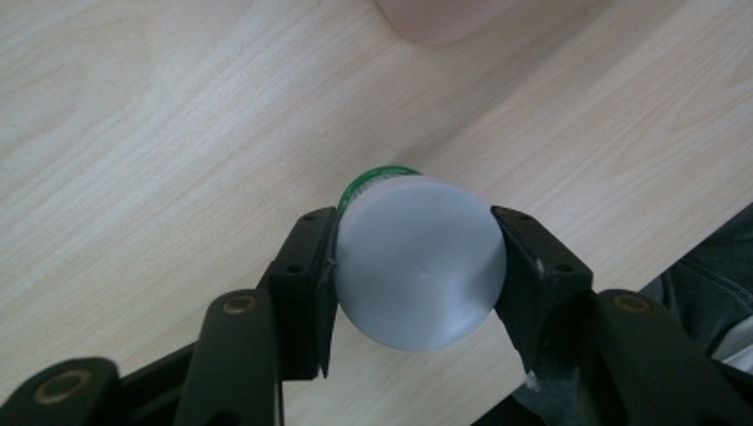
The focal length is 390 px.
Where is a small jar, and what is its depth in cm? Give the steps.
Position in the image: (418, 258)
Endpoints: (338, 234), (497, 295)
Size in pixels = √((497 − 338)² + (295 − 234)²) = 170 px
Actual size ≈ 3.9 cm
Distance = focal length × actual size ÷ size in pixels = 390 × 3.9 ÷ 170 = 8.9 cm
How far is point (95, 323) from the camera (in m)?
0.17
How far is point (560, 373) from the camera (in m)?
0.08
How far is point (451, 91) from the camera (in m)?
0.18
